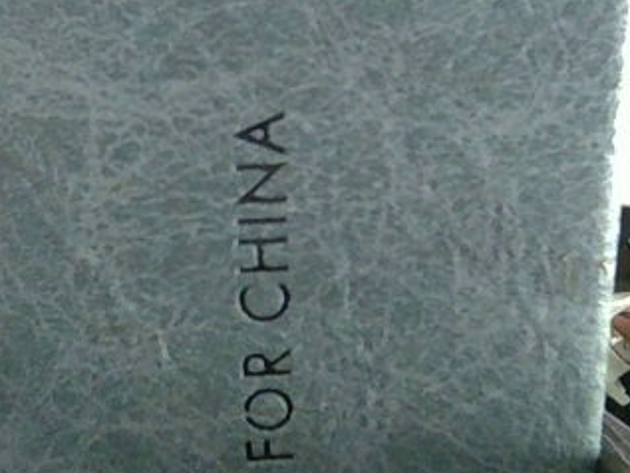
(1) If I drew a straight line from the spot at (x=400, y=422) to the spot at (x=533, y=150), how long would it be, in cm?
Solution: Close to 2.7 cm.
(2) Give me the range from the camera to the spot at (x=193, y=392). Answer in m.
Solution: 0.070 m.
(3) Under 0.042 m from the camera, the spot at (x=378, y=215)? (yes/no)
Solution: No
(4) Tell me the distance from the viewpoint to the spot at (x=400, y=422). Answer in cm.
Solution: It's about 7.2 cm away.
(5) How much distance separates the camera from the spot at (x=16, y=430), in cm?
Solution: Approximately 7.0 cm.
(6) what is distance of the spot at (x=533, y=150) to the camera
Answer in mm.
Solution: Approximately 66 mm.
